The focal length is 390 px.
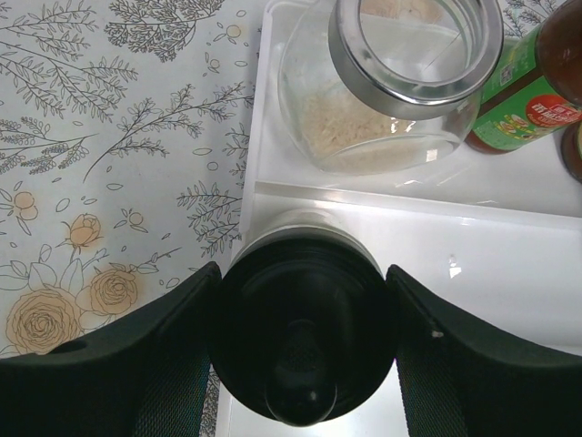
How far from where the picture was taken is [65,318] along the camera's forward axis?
227mm

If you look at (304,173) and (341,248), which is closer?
(341,248)

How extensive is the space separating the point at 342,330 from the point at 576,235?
0.232 m

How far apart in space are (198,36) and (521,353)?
0.255 metres

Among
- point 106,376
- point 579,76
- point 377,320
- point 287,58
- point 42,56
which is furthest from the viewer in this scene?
point 42,56

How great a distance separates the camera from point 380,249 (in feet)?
0.800

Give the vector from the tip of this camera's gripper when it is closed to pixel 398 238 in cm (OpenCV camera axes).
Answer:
(6.3, -0.8, 9.6)

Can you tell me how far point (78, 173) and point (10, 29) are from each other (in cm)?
9.9

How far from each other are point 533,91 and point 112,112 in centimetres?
24.1

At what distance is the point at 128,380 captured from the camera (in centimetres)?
7.1

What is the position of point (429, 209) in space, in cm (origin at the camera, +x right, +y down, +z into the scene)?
(9.0, -0.6, 25.0)

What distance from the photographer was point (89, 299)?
0.229 m

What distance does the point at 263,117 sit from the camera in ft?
0.822

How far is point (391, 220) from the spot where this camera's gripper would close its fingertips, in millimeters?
115

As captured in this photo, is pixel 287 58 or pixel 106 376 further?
pixel 287 58

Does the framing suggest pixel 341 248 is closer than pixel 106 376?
No

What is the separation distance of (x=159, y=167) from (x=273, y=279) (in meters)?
0.156

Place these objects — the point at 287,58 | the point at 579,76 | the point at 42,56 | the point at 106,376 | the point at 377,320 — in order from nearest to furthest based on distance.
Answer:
the point at 106,376
the point at 377,320
the point at 579,76
the point at 287,58
the point at 42,56

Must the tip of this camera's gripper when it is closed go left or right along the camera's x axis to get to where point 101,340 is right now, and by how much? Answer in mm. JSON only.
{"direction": "left", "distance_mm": 44}

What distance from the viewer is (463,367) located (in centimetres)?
7.4

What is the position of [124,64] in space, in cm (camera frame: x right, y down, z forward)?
(-10.3, -9.6, 24.8)

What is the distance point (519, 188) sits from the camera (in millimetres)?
256

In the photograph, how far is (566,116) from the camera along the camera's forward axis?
201mm

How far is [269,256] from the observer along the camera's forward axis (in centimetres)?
11.7

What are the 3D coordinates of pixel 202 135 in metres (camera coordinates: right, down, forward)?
(-0.055, -0.052, 0.246)

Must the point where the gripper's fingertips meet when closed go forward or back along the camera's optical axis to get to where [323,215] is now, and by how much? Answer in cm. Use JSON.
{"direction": "forward", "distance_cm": 9.4}

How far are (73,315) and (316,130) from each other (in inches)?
6.81
